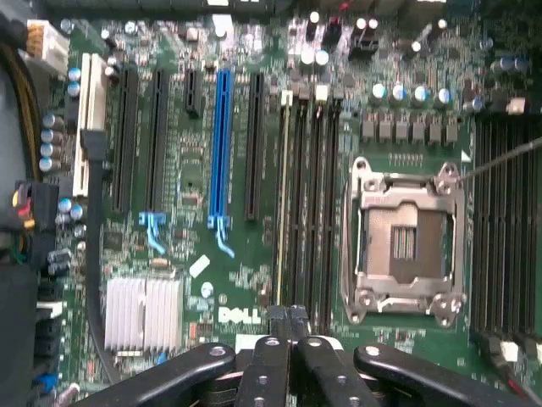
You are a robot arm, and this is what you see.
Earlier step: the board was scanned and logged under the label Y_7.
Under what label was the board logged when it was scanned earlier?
The board was logged under the label Y_7.

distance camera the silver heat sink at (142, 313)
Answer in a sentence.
From the look of it, the silver heat sink at (142, 313) is 19.9 centimetres from the camera.

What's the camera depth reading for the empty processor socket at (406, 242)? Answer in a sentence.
The estimated depth of the empty processor socket at (406, 242) from the camera is 20.6 centimetres.

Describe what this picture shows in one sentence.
A black gripper reaches in from the bottom over a green Dell computer motherboard with expansion slots, memory slots, a processor socket and a pale finned heatsink.

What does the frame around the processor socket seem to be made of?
It seems to be made of silvery metal.

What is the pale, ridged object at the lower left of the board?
A heatsink

